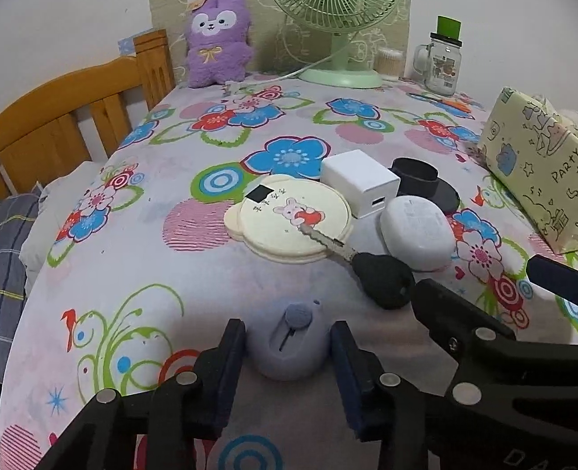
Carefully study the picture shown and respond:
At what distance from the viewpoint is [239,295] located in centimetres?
14.2

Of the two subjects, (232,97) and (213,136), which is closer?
(213,136)

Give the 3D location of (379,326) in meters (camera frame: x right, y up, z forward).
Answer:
(0.046, -0.045, 0.127)

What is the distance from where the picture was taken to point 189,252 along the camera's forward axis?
0.535ft

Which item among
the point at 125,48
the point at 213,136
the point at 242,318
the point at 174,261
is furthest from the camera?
the point at 125,48

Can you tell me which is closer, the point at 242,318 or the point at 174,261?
the point at 242,318

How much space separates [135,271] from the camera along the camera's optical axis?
0.15 meters

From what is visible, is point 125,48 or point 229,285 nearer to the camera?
point 229,285

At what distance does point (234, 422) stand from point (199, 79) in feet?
1.80

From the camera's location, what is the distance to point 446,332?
0.261ft

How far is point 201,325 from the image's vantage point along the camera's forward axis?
0.13 meters

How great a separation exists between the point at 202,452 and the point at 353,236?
5.81 inches

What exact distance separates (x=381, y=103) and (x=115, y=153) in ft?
1.25

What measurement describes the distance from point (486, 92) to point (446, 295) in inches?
33.59

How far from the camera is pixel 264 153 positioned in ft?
0.82

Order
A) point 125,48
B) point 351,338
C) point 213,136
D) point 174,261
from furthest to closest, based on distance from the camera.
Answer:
point 125,48 > point 213,136 > point 174,261 > point 351,338

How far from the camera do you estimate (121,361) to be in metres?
0.11

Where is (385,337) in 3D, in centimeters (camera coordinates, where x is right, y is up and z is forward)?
(4.8, -5.0, 12.2)

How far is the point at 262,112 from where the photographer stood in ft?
1.08

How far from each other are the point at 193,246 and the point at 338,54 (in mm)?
477

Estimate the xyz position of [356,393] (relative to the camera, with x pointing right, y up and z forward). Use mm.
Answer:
(19, -44, 67)

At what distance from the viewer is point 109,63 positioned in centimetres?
43.2

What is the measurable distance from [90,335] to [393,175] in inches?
8.70
